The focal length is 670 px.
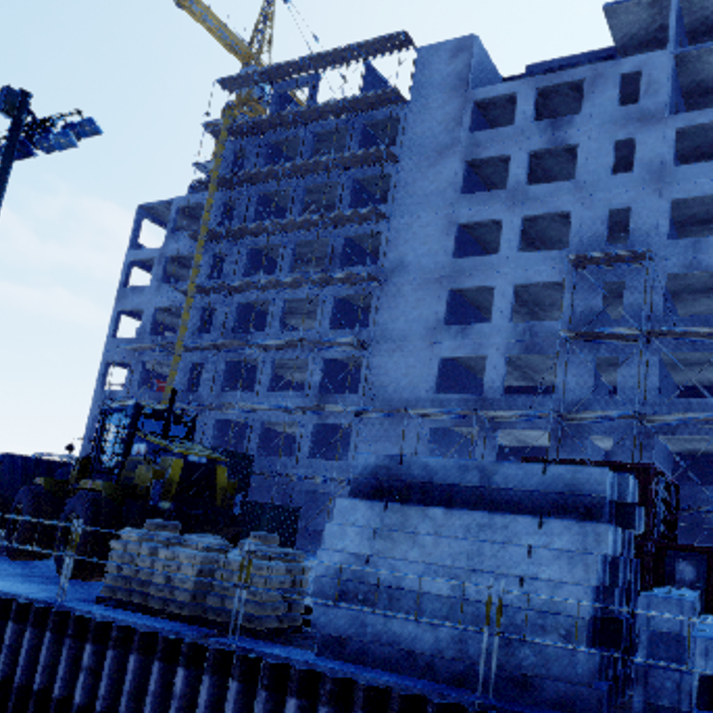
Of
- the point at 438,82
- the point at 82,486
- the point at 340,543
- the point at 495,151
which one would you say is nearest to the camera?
the point at 340,543

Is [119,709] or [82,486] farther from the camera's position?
[82,486]

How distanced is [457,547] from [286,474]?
3064cm

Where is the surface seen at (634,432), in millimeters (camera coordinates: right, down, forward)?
(12372, 3374, 27835)

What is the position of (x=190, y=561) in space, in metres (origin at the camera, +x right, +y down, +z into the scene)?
(-2.67, 3.45, 11.48)

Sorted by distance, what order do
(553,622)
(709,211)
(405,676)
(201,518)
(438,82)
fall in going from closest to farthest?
(553,622) → (405,676) → (201,518) → (709,211) → (438,82)

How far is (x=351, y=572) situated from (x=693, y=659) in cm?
466

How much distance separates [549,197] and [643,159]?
5.18 m

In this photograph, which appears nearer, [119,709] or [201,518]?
[119,709]

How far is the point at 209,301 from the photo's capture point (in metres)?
46.2

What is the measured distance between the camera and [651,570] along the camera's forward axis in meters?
20.2

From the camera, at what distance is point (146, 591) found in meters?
12.1

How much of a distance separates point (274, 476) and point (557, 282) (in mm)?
19131

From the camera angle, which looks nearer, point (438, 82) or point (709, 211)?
point (709, 211)

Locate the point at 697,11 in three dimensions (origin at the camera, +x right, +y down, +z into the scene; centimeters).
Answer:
(1911, -1925, 3628)

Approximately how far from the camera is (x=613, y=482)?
8.59 metres

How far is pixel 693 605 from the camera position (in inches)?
256

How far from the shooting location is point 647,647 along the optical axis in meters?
6.66

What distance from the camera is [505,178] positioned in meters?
41.7

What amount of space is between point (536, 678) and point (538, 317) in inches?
1406

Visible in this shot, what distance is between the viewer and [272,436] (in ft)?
164

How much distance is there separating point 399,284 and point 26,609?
3040 cm

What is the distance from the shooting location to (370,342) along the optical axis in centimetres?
4001
